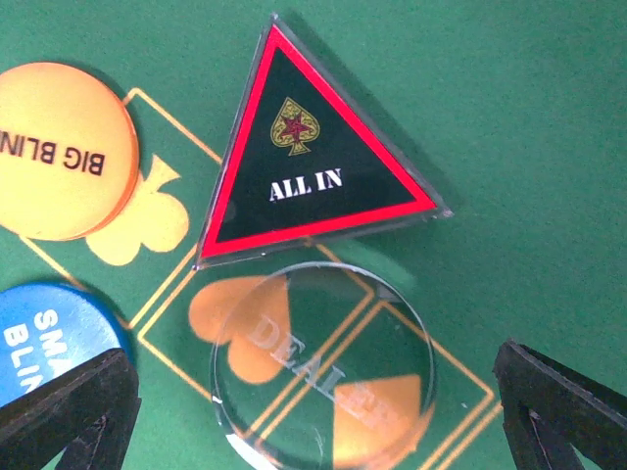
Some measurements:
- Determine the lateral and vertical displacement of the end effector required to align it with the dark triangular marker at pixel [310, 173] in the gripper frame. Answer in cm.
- Go 0.2 centimeters to the left and 4.3 centimeters up.
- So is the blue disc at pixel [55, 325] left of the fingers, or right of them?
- Left, judging by the image.
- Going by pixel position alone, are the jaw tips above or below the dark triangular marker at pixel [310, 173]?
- The jaw tips appear below the dark triangular marker at pixel [310, 173] in the picture.
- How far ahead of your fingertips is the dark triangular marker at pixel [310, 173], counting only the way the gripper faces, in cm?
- Something like 2.2 centimeters.
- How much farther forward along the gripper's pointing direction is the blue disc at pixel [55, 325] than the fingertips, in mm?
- Something like 14 millimeters.
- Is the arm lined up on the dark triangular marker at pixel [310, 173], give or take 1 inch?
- no
